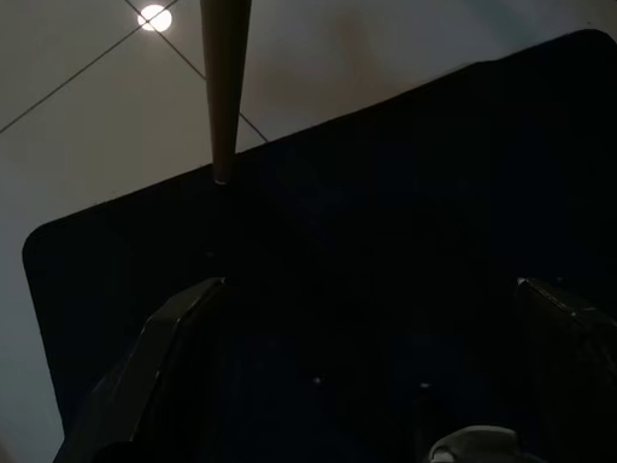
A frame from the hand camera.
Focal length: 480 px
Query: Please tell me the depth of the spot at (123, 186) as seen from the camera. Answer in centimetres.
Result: It's 77.2 cm away.
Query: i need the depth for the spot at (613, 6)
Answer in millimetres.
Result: Estimated at 798 mm.
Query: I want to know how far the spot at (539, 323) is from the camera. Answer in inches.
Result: Maybe 3.7 in.
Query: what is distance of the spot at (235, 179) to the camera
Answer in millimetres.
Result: The depth is 751 mm.
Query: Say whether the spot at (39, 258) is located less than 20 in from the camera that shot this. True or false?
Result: false
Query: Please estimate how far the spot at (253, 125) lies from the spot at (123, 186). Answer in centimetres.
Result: It's about 22.4 cm.
